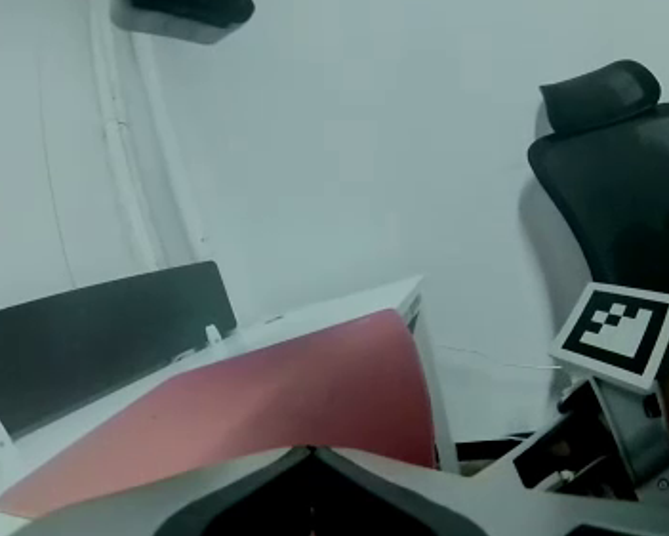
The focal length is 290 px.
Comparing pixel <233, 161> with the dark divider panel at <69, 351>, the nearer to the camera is the dark divider panel at <69, 351>.
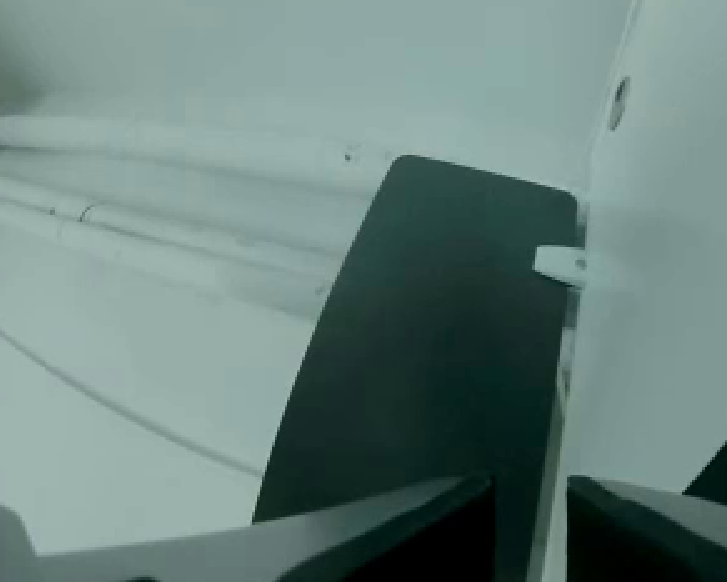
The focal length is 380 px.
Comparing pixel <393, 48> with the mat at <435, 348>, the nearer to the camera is the mat at <435, 348>.
